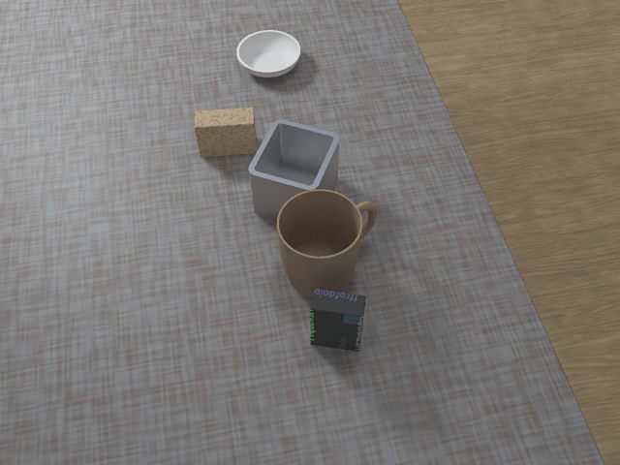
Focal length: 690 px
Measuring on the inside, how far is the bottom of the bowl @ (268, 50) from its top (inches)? about 0.9 inches
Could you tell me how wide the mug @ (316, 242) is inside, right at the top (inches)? about 3.3 inches
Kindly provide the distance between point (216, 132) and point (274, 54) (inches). about 8.0 inches
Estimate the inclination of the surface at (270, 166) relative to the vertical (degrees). about 0 deg
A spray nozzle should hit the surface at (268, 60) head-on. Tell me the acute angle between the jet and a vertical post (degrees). about 0 deg
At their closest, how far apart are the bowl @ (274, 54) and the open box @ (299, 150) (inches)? about 5.5 inches
